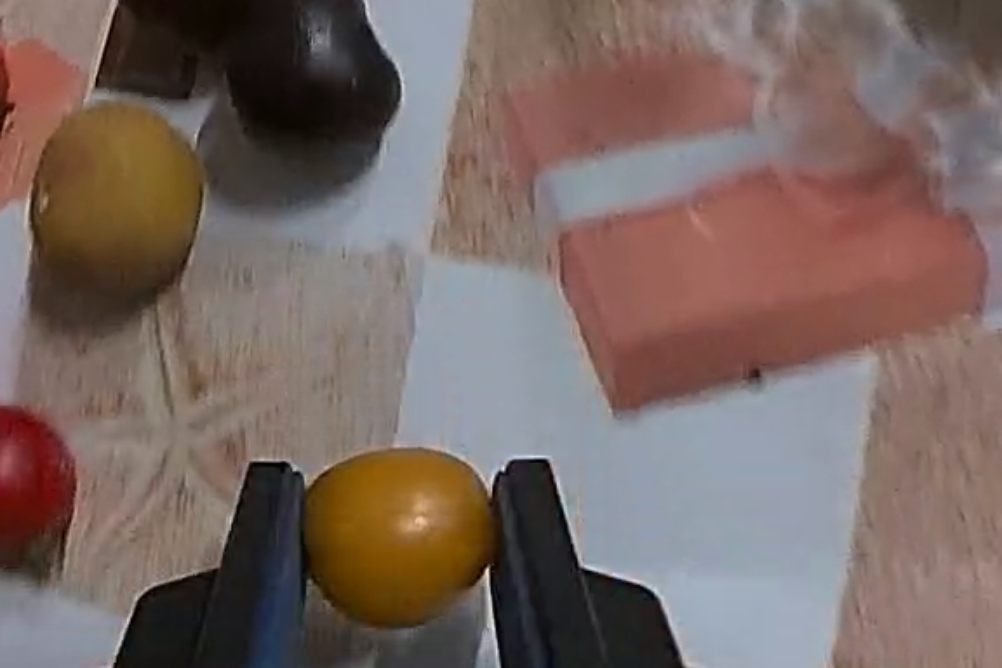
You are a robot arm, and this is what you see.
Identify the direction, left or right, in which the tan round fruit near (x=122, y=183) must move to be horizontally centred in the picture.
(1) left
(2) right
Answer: 2
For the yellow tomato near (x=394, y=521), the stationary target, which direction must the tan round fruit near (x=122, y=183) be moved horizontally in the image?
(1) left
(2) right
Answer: 2
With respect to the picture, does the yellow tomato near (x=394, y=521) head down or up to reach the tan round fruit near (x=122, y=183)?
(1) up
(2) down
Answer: 1
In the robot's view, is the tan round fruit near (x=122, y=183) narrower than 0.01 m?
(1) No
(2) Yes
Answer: 1
